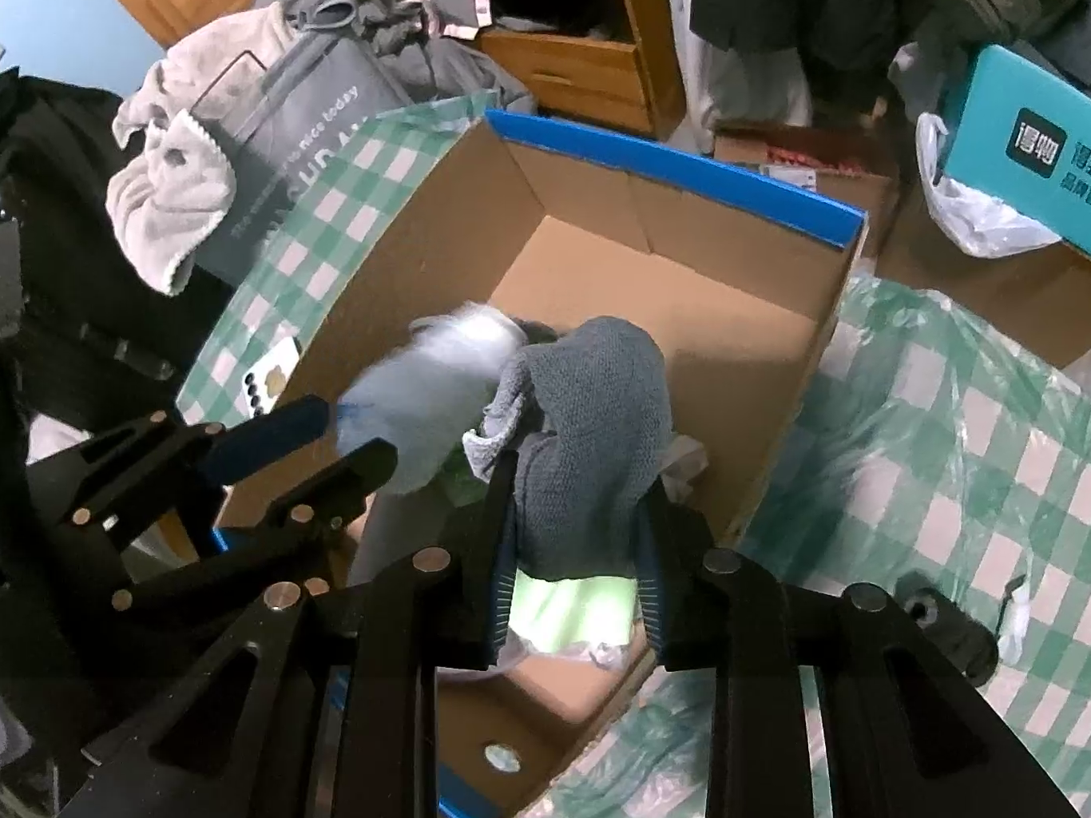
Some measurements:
Question: What's the actual width across the grey cloth located at x=590, y=407, in inches? Number only.
Answer: 1.3

